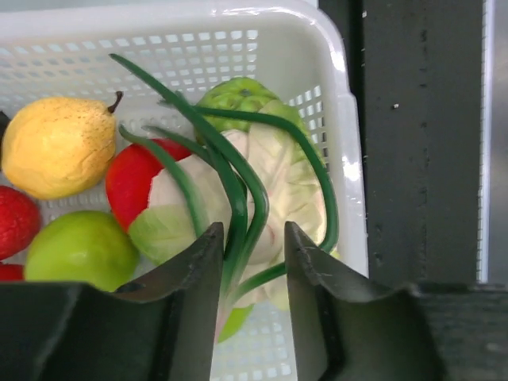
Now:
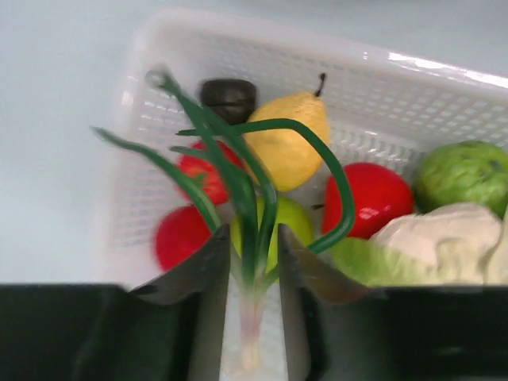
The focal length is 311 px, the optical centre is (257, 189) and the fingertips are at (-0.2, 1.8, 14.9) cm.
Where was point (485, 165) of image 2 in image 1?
[234, 95]
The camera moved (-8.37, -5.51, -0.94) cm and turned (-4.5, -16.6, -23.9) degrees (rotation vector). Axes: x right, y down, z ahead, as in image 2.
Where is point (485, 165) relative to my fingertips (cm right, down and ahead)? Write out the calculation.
Same point in image 1: (234, 95)
Lens distortion: small
Corrected for the turn = (234, 95) rotated by (4.5, 16.6, 23.9) degrees = (372, 82)
Disparity in x = 372 - 485 = -113 px
Pixels from centre = 372 - 257 = 115 px
Depth = (focal length * move right - pixels from centre * move ahead) / disparity = (311 * (-8.37) - 115 * (-0.94)) / (-113) = (-2603.07 - (-108.1)) / (-113) = -2494.97 / (-113) = 22.1 cm
Right of the camera ≈ 16.4 cm
Down from the camera ≈ -1.7 cm
Offset = (right, down, depth) - fingertips = (16.4, -1.7, 22.1) - (-0.2, 1.8, 14.9) = (16.6, -3.5, 7.2) cm
Between the fingers? no
